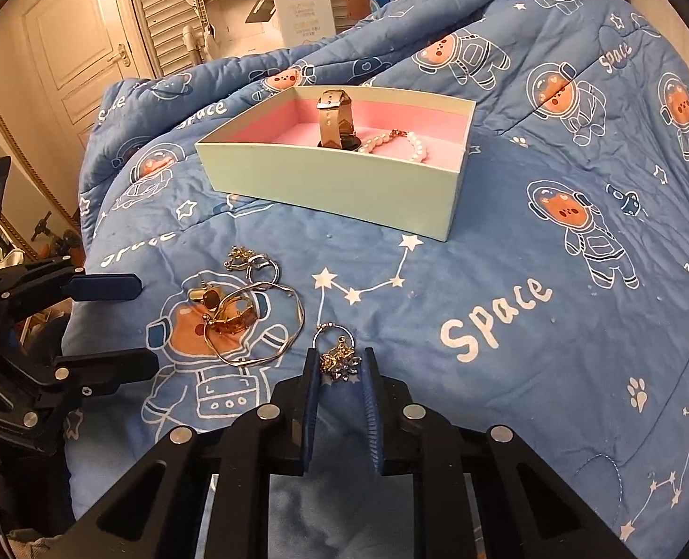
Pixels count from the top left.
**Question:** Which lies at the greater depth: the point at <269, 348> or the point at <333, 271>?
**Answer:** the point at <333, 271>

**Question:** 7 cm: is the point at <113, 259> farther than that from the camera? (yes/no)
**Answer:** yes

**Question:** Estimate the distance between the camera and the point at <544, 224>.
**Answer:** 16.9 cm

